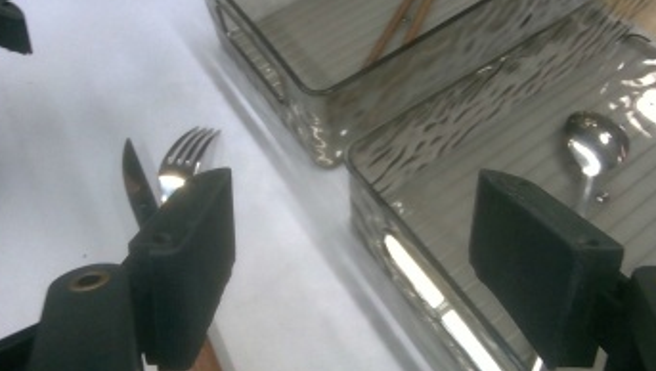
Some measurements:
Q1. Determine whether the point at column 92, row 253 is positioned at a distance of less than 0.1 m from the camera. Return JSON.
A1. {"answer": false}

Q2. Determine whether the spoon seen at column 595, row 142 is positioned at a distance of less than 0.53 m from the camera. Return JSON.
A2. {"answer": true}

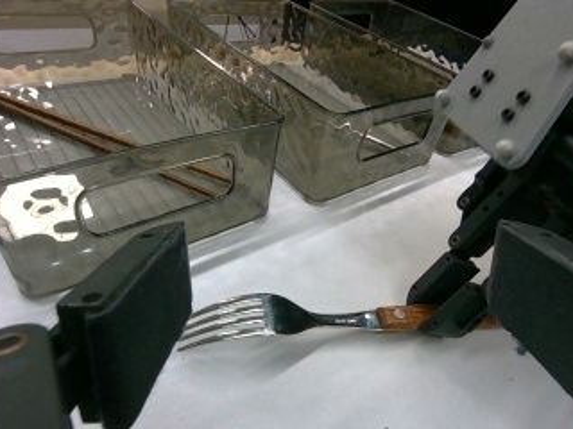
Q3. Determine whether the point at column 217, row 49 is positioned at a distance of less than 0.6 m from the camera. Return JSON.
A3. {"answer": true}

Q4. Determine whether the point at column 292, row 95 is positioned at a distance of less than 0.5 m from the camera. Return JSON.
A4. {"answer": true}

